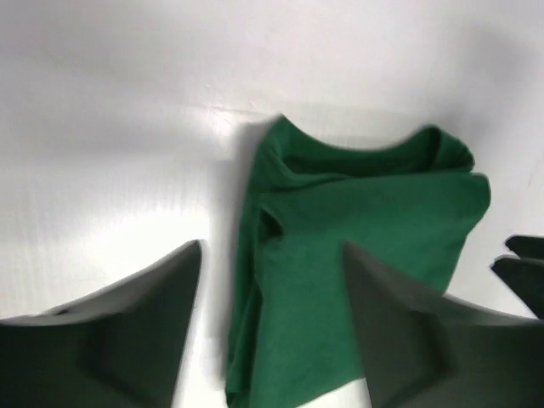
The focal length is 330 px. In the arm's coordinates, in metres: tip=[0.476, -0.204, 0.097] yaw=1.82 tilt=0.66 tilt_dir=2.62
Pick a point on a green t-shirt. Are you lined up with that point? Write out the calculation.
Green t-shirt: pixel (395, 229)
Spot straight below the gripper: (212, 190)
Offset right in the image ≈ 0.115 m
Offset up in the image ≈ -0.034 m
Image right, in the arm's axes = (cos(yaw), sin(yaw)) = (cos(1.82), sin(1.82)) = (-0.247, 0.969)
Image up, in the arm's axes = (-sin(yaw), cos(yaw)) = (-0.969, -0.247)
Move = offset right · image right + offset up · image up = 0.115 · (-0.247, 0.969) + (-0.034) · (-0.969, -0.247) = (0.005, 0.120) m
New position = tip + move = (0.476, -0.204) + (0.005, 0.120) = (0.481, -0.084) m
Distance to move = √(0.005² + 0.120²) = 0.120 m
Lined up (within 0.02 m)? 0.120 ≥ 0.02, so no
